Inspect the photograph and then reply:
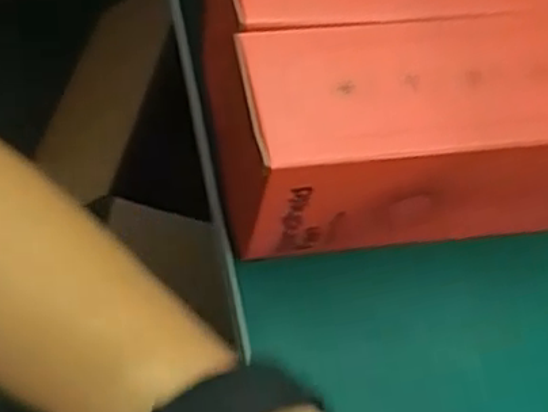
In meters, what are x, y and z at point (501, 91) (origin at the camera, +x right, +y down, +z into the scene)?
(0.100, -0.051, 0.383)

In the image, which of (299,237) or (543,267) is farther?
(543,267)

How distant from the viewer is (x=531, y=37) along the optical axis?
1.304 ft

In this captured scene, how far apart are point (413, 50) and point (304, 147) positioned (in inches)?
3.02

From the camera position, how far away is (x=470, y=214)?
409mm

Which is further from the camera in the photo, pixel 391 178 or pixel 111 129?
pixel 111 129

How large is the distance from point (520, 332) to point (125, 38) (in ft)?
4.12

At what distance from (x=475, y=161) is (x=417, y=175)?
0.03 meters

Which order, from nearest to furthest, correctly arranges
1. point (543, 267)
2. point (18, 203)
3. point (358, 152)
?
point (18, 203)
point (358, 152)
point (543, 267)

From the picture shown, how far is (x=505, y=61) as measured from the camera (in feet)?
1.28

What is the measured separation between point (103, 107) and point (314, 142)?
1444mm

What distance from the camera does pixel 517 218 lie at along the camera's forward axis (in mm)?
422

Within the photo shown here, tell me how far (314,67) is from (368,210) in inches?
2.75

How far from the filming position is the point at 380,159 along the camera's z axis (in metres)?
0.35

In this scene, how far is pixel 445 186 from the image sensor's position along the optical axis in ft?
1.25

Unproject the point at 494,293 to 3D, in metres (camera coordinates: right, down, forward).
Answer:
(0.128, 0.051, 0.504)

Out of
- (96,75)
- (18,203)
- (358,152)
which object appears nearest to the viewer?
(18,203)

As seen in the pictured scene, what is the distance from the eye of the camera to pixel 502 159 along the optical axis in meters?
0.37

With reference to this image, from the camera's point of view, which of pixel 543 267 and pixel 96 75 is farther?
pixel 96 75

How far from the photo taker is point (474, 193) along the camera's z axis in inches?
15.36

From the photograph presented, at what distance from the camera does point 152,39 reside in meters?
1.62

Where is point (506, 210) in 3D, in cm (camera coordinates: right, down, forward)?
(11.0, 0.2, 41.3)

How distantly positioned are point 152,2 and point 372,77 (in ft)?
4.09
